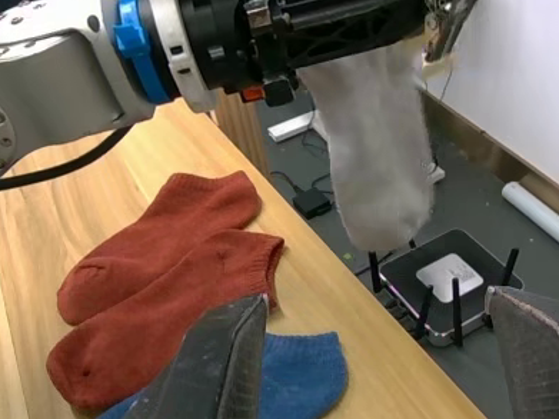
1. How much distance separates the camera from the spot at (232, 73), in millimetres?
251 millimetres
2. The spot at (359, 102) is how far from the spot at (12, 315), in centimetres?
32.8 centimetres
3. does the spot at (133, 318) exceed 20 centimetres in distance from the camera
yes
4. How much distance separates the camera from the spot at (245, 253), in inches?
17.4 inches
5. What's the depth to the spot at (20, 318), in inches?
17.5 inches
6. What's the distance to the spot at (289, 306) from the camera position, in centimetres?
40.1 centimetres
